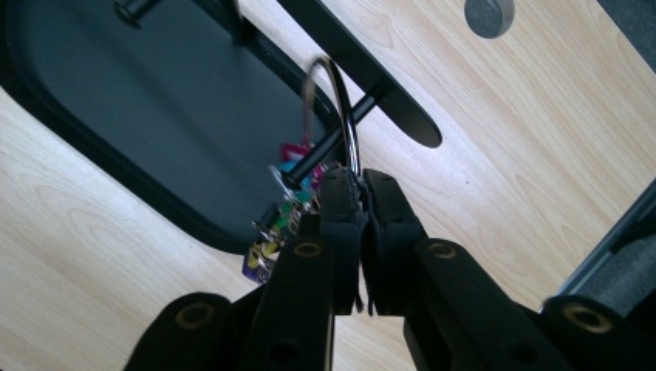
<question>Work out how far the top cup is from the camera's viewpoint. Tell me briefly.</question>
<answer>I can't see the top cup here.</answer>
<question>Measure the straight-line distance from point x=23, y=351 to the grey round cap at x=489, y=14. Tell me briefly.</question>
<answer>They're about 50.7 centimetres apart.</answer>
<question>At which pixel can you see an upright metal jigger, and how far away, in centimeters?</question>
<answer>I can't find the upright metal jigger in this picture.</answer>
<question>Estimate how far point x=200, y=64 lies from point x=367, y=130 in the physical scene. Tell me briefly.</question>
<answer>Around 15.0 centimetres, point to point.</answer>
